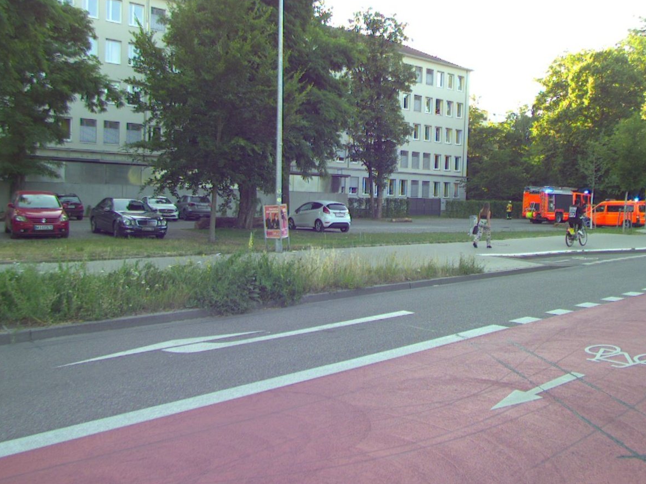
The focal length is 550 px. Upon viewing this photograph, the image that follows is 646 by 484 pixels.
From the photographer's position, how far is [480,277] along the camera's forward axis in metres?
12.3

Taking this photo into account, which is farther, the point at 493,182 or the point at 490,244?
the point at 493,182

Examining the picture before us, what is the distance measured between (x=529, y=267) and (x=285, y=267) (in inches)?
297

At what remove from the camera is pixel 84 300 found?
23.1 feet

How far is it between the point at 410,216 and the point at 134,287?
36.4 meters

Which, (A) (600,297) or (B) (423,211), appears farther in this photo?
(B) (423,211)

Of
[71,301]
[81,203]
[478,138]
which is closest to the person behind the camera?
[71,301]

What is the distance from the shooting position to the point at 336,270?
388 inches

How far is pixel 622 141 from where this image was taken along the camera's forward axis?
2964cm

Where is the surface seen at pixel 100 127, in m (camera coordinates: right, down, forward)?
(-17.92, -8.88, 43.27)

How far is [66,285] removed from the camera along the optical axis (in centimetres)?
713

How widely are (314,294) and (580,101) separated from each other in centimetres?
5872

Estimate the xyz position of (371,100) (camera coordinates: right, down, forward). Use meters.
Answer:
(3.92, -10.93, 43.36)

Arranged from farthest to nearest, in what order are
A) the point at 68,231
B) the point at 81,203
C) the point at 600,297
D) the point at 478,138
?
the point at 478,138 → the point at 81,203 → the point at 68,231 → the point at 600,297

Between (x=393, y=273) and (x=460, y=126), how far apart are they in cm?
5989

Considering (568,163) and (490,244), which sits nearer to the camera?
(490,244)

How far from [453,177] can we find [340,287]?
59775 mm

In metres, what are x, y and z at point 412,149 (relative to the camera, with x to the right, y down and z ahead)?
(10.28, -10.30, 62.62)

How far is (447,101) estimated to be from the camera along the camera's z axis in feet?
214

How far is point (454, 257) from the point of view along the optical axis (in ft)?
48.0

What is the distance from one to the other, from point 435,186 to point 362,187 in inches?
457

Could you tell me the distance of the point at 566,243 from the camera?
21.3 meters

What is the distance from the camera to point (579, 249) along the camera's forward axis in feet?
63.8
